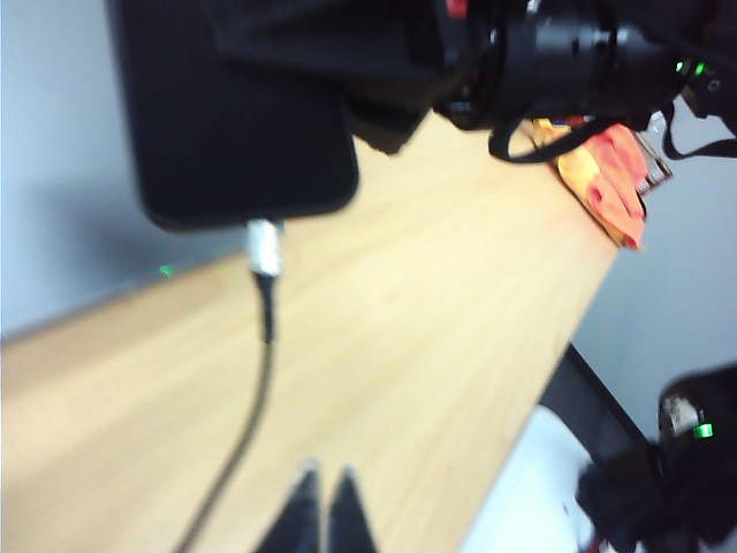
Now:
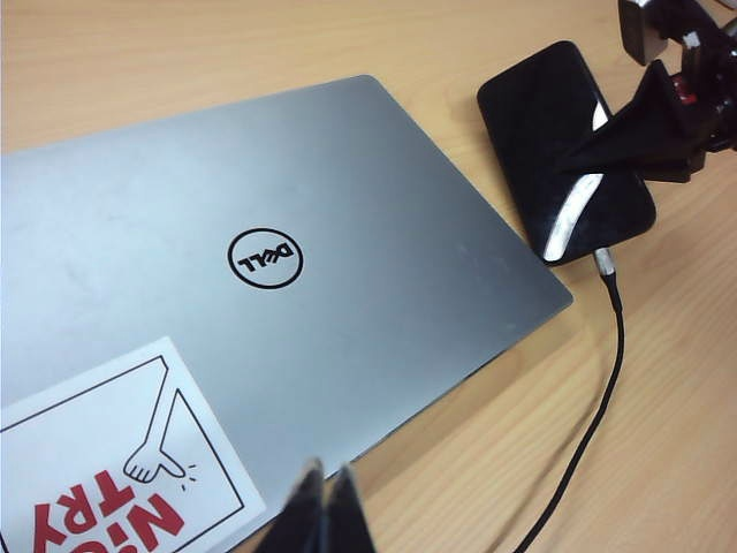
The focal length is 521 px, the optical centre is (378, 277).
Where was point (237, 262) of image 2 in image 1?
out of view
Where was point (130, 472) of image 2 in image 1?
out of view
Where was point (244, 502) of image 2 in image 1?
out of view
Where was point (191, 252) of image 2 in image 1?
out of view
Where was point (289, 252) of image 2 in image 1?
out of view
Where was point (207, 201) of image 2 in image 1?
out of view
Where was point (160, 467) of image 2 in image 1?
out of view
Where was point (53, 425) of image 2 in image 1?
out of view
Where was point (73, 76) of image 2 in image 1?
out of view
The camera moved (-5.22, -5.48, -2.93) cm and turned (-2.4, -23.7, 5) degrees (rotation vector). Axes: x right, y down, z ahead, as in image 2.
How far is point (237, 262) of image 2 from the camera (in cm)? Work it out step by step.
Same point in image 1: out of view, so can't triangulate
Estimated depth ≈ 27.7 cm
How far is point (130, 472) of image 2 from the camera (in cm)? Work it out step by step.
Same point in image 1: out of view, so can't triangulate
Estimated depth ≈ 21.0 cm
